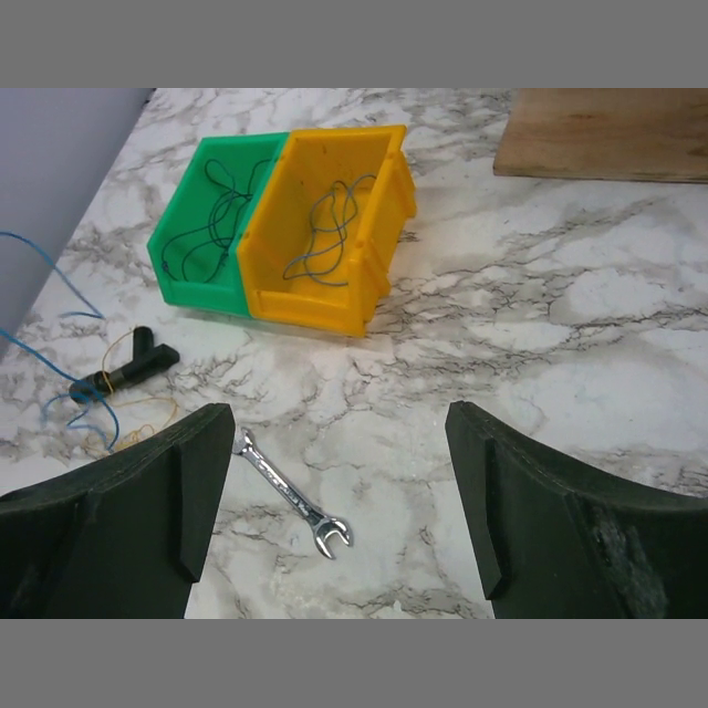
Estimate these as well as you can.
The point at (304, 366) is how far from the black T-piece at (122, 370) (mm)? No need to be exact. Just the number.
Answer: 210
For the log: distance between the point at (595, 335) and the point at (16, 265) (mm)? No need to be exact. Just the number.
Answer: 769
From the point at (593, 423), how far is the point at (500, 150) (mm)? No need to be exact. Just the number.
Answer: 265
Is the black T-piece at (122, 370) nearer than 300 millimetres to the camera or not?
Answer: no
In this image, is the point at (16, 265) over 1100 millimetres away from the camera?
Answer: no
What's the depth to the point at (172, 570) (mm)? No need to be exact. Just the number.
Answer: 99
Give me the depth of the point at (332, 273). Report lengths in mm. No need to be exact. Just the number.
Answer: 431
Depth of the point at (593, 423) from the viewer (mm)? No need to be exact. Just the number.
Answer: 302
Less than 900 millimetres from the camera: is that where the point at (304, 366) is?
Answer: yes
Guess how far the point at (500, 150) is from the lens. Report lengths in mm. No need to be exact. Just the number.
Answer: 406
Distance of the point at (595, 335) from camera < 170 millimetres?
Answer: no
